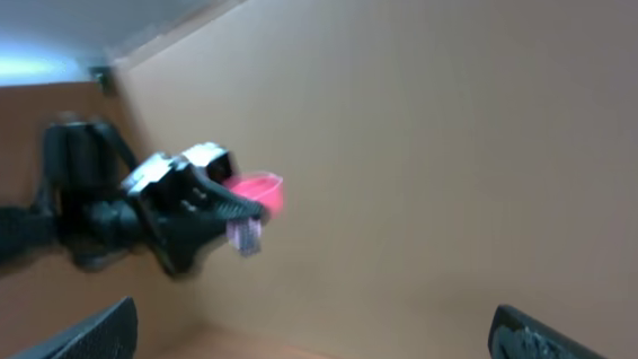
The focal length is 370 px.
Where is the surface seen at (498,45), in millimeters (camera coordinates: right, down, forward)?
(220, -163, 449)

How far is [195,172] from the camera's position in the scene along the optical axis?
34.0 centimetres

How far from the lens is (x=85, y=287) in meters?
0.87

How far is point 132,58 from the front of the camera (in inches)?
37.08

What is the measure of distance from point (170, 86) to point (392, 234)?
63.1 centimetres

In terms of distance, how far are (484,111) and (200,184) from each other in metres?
0.37

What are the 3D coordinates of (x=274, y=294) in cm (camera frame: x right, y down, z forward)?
(-10.5, 27.0, 85.7)

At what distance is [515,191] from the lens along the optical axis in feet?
1.58

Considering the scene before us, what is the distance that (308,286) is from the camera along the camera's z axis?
778 mm

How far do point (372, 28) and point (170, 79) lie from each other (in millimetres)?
541

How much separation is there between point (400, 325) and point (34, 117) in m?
0.93

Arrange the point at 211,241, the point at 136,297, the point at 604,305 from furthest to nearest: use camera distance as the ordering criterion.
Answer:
the point at 136,297, the point at 604,305, the point at 211,241

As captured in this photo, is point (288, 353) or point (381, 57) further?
point (288, 353)

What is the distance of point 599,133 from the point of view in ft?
1.36

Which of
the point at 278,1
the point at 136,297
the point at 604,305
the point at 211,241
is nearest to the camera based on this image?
the point at 211,241

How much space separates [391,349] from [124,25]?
195.4 centimetres

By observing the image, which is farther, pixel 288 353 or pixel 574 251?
pixel 288 353

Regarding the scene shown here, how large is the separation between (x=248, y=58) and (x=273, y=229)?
1.161 feet

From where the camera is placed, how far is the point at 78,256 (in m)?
0.34

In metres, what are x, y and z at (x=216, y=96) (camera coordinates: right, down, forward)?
(-0.220, -0.178, 0.788)

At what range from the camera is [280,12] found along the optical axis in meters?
0.63

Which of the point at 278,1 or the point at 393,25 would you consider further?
the point at 278,1

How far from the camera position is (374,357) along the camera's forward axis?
2.357ft
